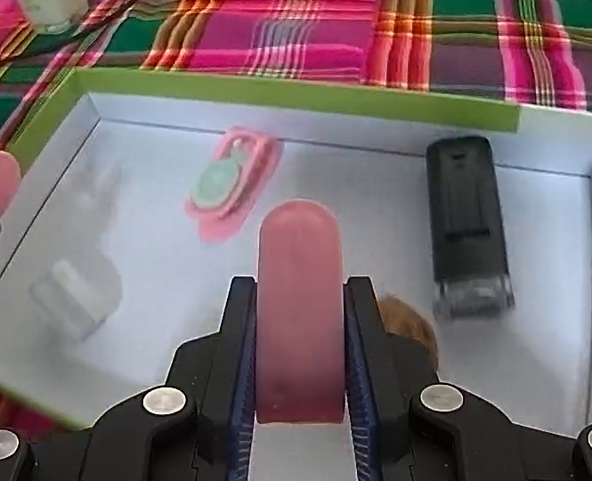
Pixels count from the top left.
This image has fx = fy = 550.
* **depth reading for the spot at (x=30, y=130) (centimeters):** 22.1
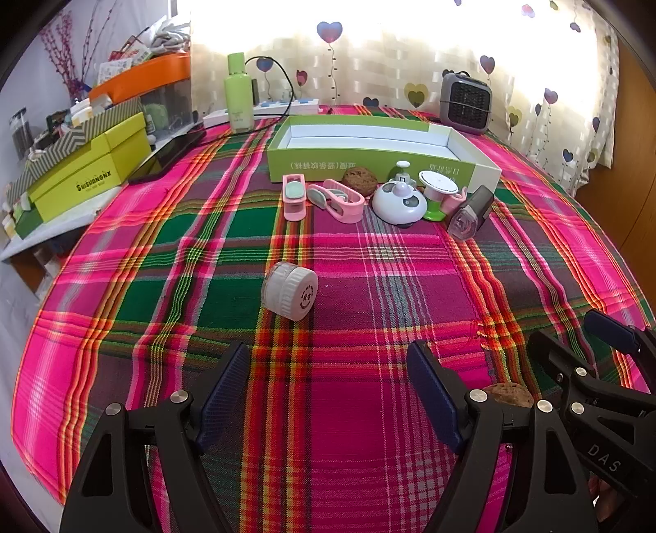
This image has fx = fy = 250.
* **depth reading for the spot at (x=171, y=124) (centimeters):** 44.8
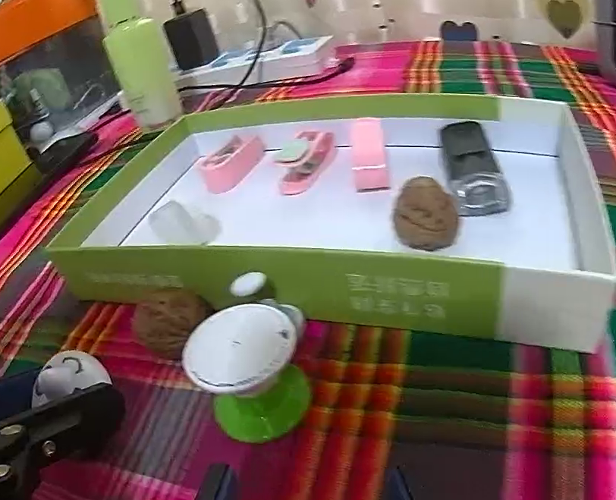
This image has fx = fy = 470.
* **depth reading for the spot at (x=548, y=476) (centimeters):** 10.9
